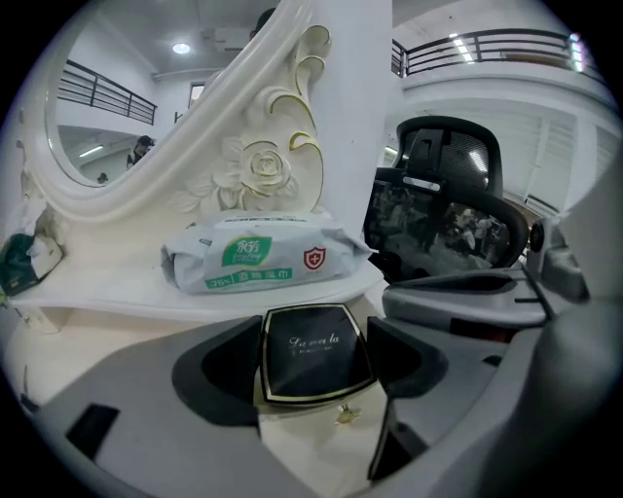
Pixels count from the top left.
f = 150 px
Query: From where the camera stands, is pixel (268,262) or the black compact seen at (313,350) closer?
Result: The black compact seen at (313,350).
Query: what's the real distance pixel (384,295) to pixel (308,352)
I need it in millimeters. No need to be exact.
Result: 69 millimetres.
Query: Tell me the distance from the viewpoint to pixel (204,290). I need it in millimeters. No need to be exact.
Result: 96 millimetres.
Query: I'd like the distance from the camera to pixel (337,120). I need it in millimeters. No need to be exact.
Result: 203 millimetres.
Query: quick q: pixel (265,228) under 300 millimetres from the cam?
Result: Yes.
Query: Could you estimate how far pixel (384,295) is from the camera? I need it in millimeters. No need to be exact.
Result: 103 millimetres.
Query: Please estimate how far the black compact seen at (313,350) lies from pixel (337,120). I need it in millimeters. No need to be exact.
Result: 313 millimetres.
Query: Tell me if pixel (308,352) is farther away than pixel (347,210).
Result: No.
